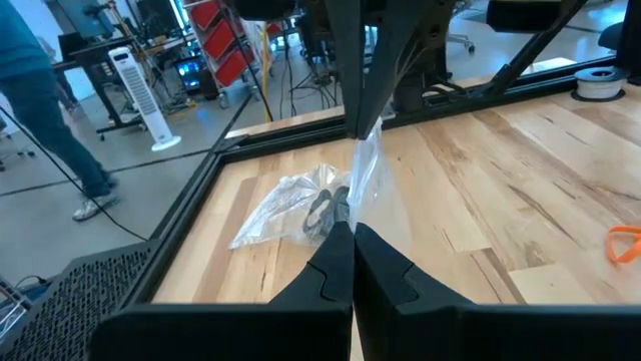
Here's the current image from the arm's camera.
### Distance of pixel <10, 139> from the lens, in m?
About 3.608 m from the camera.

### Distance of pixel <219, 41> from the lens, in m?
About 3.493 m from the camera.

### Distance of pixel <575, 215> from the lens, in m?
About 0.317 m from the camera.

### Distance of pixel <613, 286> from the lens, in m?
About 0.248 m from the camera.

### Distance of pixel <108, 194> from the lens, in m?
About 2.546 m from the camera.

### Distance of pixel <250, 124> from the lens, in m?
About 3.207 m from the camera.

